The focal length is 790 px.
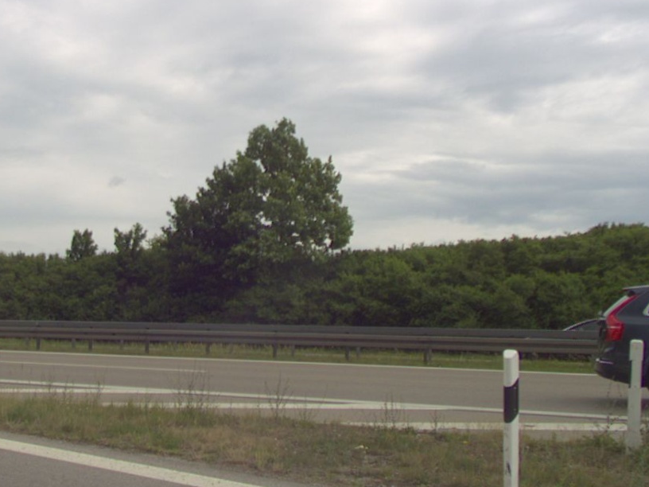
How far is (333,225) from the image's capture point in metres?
46.6

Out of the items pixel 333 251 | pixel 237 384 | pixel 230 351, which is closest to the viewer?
pixel 237 384

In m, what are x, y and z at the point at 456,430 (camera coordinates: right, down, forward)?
(1.35, 1.91, 8.64)

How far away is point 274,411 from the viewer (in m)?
9.66

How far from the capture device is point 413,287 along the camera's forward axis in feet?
128

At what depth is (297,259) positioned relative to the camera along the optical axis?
45.3 meters

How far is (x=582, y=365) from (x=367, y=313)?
28571mm

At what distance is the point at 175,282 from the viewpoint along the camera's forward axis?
44365mm

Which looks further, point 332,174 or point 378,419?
point 332,174

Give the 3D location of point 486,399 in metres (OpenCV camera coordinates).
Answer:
(2.27, 2.19, 12.07)

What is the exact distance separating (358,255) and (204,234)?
8567mm

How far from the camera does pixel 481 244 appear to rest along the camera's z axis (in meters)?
42.6

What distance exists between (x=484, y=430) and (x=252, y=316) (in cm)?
3478

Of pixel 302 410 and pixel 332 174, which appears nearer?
pixel 302 410

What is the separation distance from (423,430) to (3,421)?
4.78 meters

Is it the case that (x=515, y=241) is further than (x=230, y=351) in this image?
Yes

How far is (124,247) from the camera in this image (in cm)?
4860

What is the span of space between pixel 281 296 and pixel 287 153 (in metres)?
8.88

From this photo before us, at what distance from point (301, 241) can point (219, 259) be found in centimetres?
491

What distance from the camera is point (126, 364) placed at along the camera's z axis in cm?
1868

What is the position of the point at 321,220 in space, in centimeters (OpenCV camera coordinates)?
(-26, -122, 4458)

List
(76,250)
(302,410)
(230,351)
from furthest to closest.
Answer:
1. (76,250)
2. (230,351)
3. (302,410)

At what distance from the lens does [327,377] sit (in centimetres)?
1622
